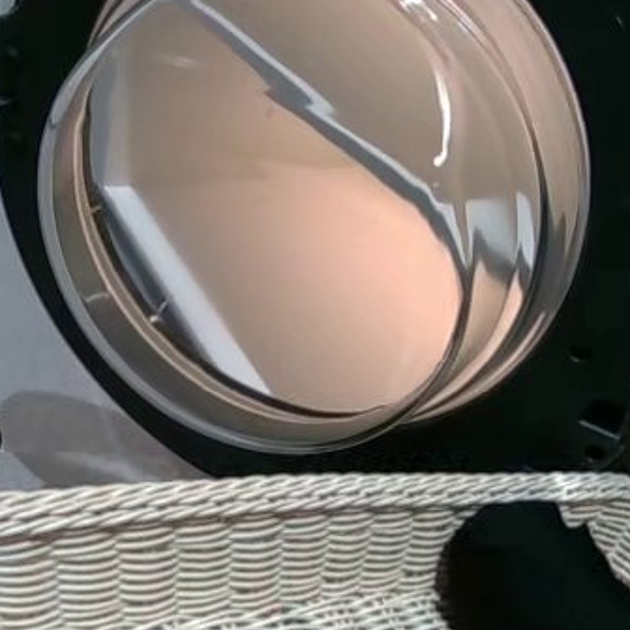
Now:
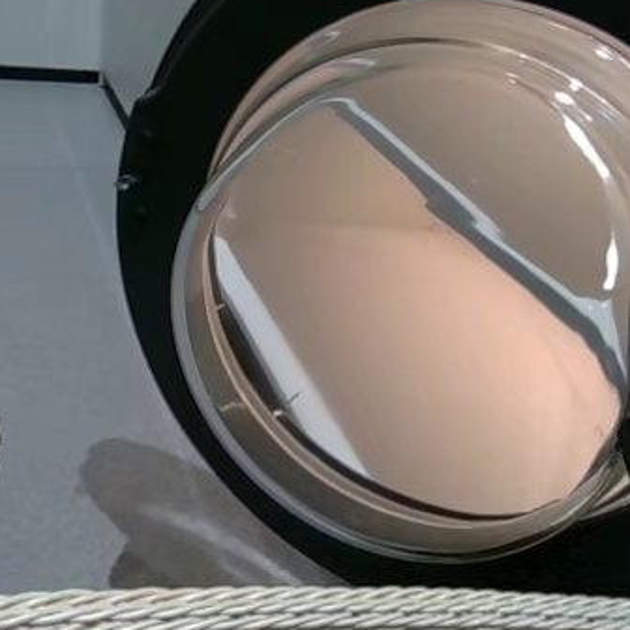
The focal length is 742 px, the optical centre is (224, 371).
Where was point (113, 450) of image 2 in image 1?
[21, 396]
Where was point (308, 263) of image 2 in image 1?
[176, 172]
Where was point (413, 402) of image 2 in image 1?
[287, 305]
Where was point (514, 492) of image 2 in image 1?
[387, 386]
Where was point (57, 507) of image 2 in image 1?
out of view
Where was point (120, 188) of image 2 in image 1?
out of view
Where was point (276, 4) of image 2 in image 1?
out of view
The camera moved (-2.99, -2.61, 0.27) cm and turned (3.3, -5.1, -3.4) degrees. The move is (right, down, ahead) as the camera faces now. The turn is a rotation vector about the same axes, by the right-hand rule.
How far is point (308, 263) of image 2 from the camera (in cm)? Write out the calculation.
Match in image 1: (176, 172)
Lens distortion: small
With the camera's turn undone = (176, 172) rotated by (-3.3, 5.1, 3.4) degrees = (253, 217)
Disparity in x = 253 - 308 = -55 px
Pixels from centre = 253 - 224 = 29 px
Depth = (focal length × move right - pixels from centre × move ahead) / disparity = (742 × (-2.99) - 29 × 0.27) / (-55) = (-2218.58 - 7.83) / (-55) = -2226.41 / (-55) = 40.5 cm
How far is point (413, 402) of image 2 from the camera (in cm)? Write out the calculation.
Match in image 1: (287, 305)
Lens distortion: small
With the camera's turn undone = (287, 305) rotated by (-3.3, 5.1, 3.4) degrees = (356, 353)
Disparity in x = 356 - 413 = -57 px
Pixels from centre = 356 - 224 = 132 px
Depth = (focal length × move right - pixels from centre × move ahead) / disparity = (742 × (-2.99) - 132 × 0.27) / (-57) = (-2218.58 - 35.64) / (-57) = -2254.22 / (-57) = 39.5 cm
